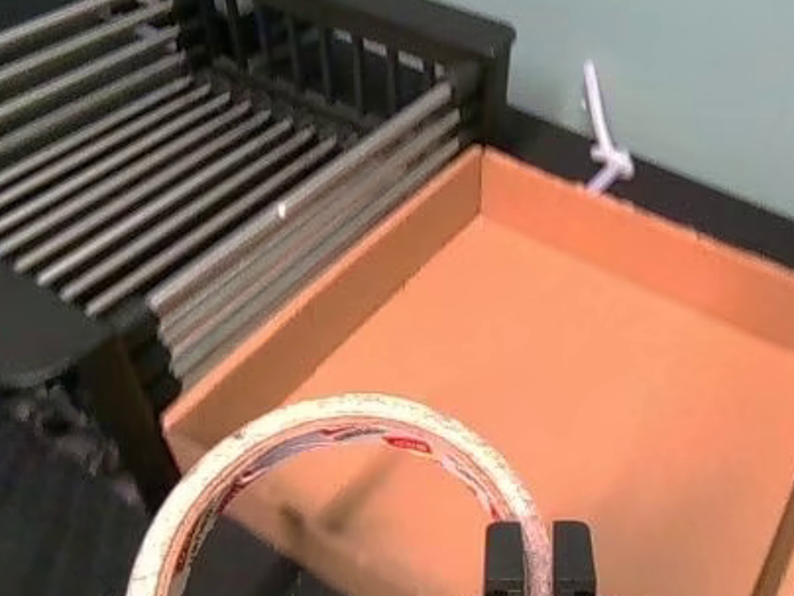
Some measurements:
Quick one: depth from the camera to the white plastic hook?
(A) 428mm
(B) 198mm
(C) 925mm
(A) 428mm

